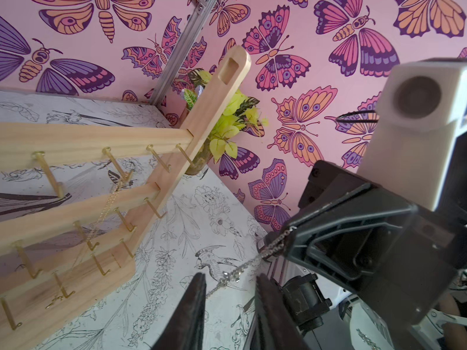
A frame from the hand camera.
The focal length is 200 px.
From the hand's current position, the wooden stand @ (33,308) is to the left.
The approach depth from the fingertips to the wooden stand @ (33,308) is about 8.1 cm.
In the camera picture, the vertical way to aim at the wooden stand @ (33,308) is down.
